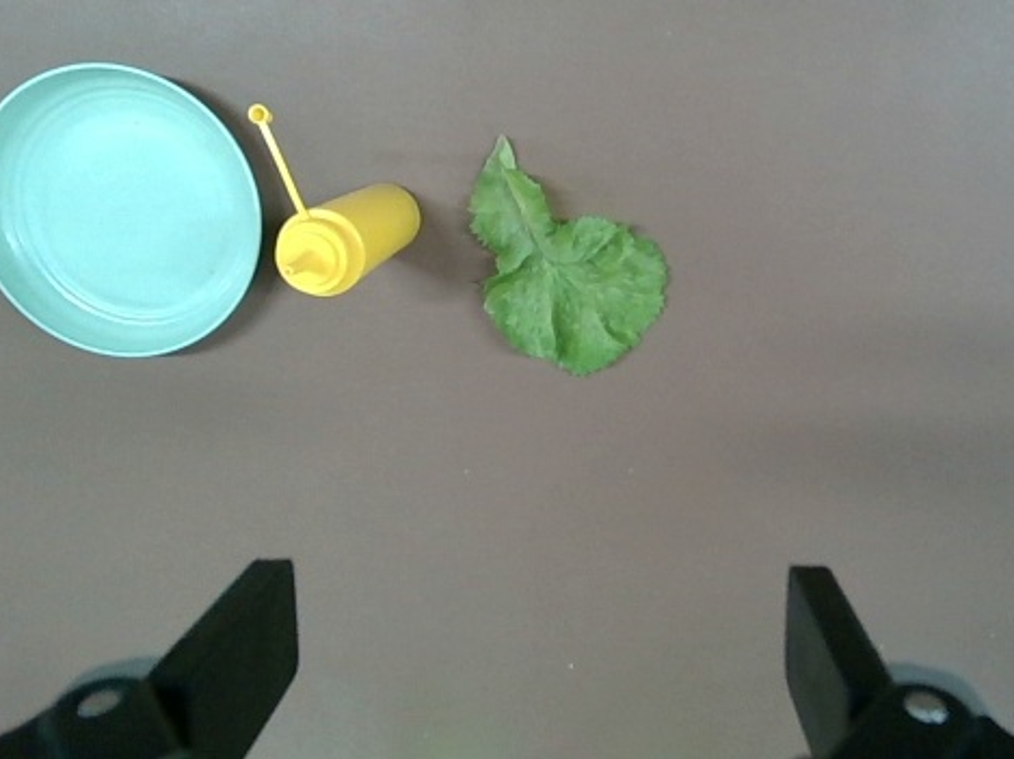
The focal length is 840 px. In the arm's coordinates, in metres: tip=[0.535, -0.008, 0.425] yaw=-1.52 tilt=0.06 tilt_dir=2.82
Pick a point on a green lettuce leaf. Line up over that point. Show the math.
Green lettuce leaf: at (578, 288)
Spot straight below the gripper: (597, 262)
Offset right in the picture ≈ -0.013 m
Offset up in the picture ≈ -0.018 m
Picture right, in the arm's axes = (cos(yaw), sin(yaw)) = (cos(-1.52), sin(-1.52)) = (0.051, -0.999)
Picture up, in the arm's axes = (-sin(yaw), cos(yaw)) = (0.999, 0.051)
Move = offset right · picture right + offset up · picture up = -0.013 · (0.051, -0.999) + (-0.018) · (0.999, 0.051) = (-0.019, 0.012) m
Target = tip + move = (0.535, -0.008) + (-0.019, 0.012) = (0.516, 0.004) m
Distance to move = √((-0.019)² + 0.012²) = 0.022 m
Lined up already (within 0.02 m)? 0.022 ≥ 0.02, so no
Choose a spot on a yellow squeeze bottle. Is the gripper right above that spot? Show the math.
Yellow squeeze bottle: at (331, 243)
Spot straight below the gripper: (597, 262)
Offset right in the picture ≈ -0.133 m
Offset up in the picture ≈ 0.033 m
Picture right, in the arm's axes = (cos(yaw), sin(yaw)) = (cos(-1.52), sin(-1.52)) = (0.051, -0.999)
Picture up, in the arm's axes = (-sin(yaw), cos(yaw)) = (0.999, 0.051)
Move = offset right · picture right + offset up · picture up = -0.133 · (0.051, -0.999) + 0.033 · (0.999, 0.051) = (0.026, 0.135) m
Target = tip + move = (0.535, -0.008) + (0.026, 0.135) = (0.561, 0.127) m
Distance to move = √(0.026² + 0.135²) = 0.137 m
Lined up (within 0.02 m)? 0.137 ≥ 0.02, so no
